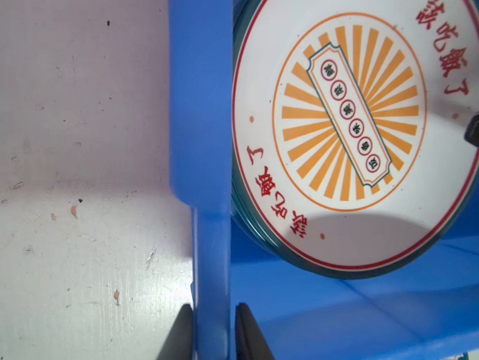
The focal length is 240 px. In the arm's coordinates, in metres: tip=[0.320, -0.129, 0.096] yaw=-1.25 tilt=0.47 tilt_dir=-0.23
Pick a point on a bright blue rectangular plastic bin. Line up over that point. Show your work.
Bright blue rectangular plastic bin: at (201, 85)
Going straight down, the gripper lands at: (212, 321)
Gap right in the image ≈ -0.006 m
Gap up in the image ≈ 0.080 m
Image right, in the arm's axes = (cos(yaw), sin(yaw)) = (cos(-1.25), sin(-1.25)) = (0.315, -0.949)
Image up, in the arm's axes = (-sin(yaw), cos(yaw)) = (0.949, 0.315)
Move = gap right · image right + gap up · image up = -0.006 · (0.315, -0.949) + 0.080 · (0.949, 0.315) = (0.074, 0.031) m
Target = tip + move = (0.320, -0.129) + (0.074, 0.031) = (0.394, -0.098) m
Distance to move = √(0.074² + 0.031²) = 0.080 m
Lined up to begin with (within 0.02 m)? 0.080 ≥ 0.02, so no
